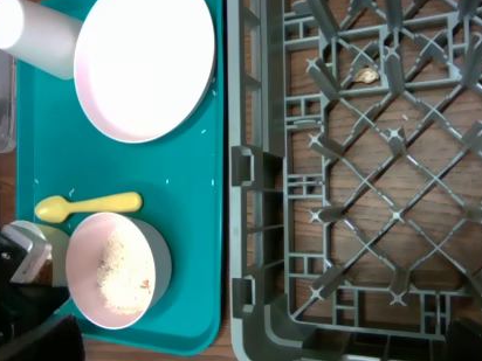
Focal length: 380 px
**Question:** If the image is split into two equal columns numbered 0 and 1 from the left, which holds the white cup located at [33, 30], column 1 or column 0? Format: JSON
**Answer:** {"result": "column 0"}

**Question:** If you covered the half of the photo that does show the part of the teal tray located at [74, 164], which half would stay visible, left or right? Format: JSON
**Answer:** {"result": "right"}

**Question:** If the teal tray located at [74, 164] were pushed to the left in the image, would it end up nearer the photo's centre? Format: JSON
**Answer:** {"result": "no"}

